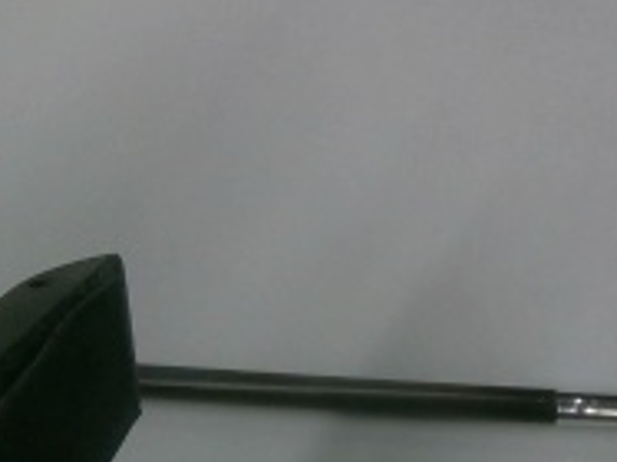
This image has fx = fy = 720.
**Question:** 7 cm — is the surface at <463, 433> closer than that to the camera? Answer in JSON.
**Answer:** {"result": false}

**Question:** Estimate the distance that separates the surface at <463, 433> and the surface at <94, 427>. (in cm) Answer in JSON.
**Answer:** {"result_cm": 9.4}

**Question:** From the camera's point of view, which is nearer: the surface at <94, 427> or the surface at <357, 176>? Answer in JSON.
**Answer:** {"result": "surface at <94, 427>"}

